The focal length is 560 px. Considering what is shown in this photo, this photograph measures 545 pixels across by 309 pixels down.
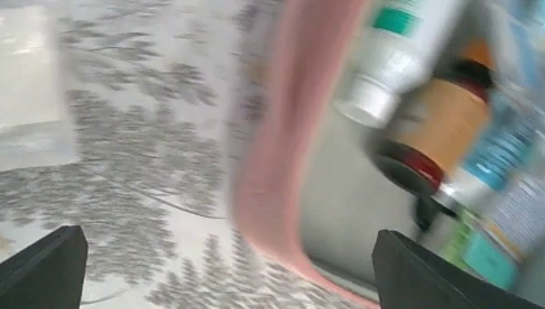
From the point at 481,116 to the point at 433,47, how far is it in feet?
0.17

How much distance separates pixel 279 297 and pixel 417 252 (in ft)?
0.78

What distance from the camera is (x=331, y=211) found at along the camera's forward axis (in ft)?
1.18

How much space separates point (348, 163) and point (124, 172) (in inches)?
5.59

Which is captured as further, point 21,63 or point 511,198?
point 511,198

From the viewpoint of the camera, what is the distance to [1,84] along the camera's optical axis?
0.942 feet

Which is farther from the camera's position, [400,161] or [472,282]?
[400,161]

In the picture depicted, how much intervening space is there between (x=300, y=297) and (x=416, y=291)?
246 mm

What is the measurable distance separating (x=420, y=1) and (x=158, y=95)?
0.16 metres

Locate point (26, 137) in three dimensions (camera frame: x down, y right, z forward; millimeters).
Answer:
(-9, -132, 293)

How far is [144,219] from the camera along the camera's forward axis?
0.32 metres

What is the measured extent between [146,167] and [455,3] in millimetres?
203

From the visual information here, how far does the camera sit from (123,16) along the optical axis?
1.040ft

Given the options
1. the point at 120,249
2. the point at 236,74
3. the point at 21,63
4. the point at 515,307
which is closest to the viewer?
the point at 515,307

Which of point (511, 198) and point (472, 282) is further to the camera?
point (511, 198)

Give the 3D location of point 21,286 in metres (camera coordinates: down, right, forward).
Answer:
(0.025, -0.047, 0.102)

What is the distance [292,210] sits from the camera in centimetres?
26.1

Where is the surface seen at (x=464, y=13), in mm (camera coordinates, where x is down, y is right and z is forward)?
(-84, 115, 345)

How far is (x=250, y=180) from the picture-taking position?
0.31 metres

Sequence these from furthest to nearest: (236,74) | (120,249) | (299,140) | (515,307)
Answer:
1. (236,74)
2. (120,249)
3. (299,140)
4. (515,307)

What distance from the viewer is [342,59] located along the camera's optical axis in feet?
0.88

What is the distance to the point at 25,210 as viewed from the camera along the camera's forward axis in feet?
0.98

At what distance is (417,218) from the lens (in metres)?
0.37
